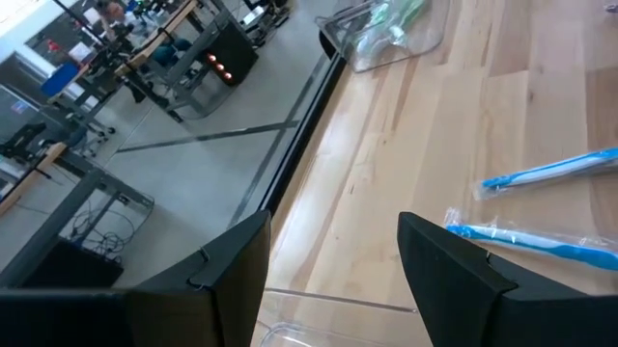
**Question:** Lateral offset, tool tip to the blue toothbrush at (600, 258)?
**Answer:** 17.6 centimetres right

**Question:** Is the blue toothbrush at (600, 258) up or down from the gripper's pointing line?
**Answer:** down

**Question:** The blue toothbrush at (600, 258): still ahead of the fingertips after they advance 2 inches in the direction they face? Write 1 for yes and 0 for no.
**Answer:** 1

